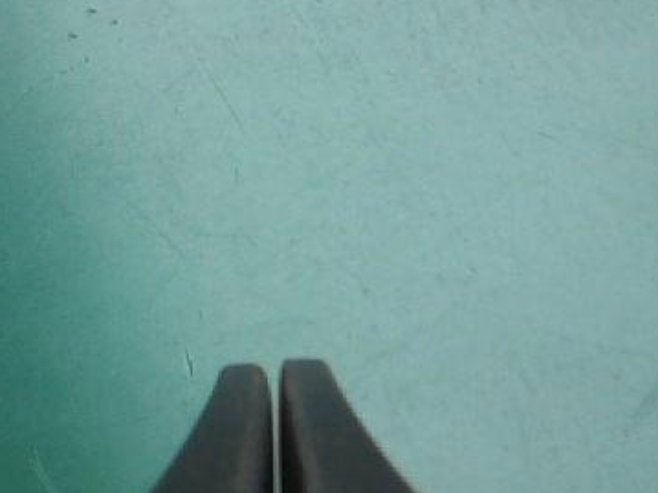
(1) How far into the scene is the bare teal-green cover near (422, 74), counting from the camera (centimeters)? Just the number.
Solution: 34.7
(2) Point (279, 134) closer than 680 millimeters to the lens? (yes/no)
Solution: Yes.
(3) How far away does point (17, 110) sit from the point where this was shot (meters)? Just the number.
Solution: 0.331
